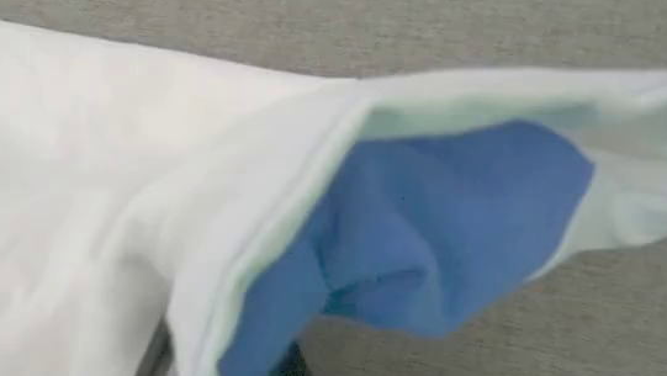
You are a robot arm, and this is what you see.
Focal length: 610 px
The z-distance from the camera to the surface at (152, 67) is 206 millimeters.
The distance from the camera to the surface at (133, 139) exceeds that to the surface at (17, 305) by 32 millimeters.
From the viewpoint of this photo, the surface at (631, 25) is 230 millimeters away.
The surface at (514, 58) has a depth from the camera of 223 millimeters.
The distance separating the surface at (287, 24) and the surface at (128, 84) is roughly 63 millimeters.
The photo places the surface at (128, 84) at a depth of 202 millimeters.
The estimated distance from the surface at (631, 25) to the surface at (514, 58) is 41 millimeters.
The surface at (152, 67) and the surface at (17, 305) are 92 millimeters apart.
